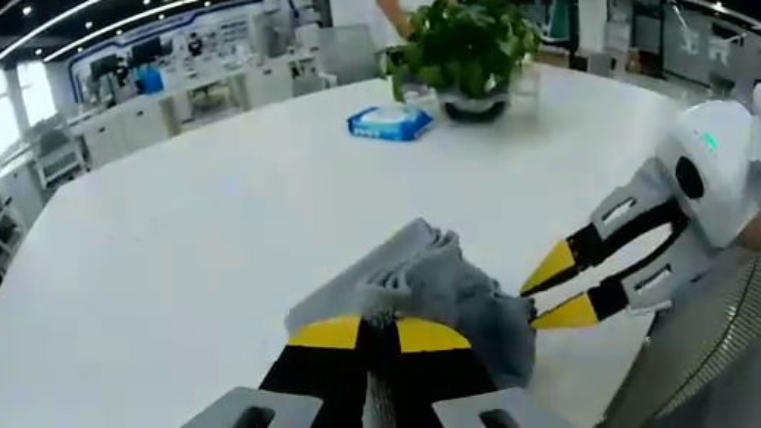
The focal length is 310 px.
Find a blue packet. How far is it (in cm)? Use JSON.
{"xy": [397, 122], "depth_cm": 65.0}
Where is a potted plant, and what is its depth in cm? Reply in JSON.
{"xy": [466, 50], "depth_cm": 59.4}
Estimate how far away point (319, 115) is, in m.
0.883
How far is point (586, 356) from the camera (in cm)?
19.8
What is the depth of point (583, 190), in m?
0.422
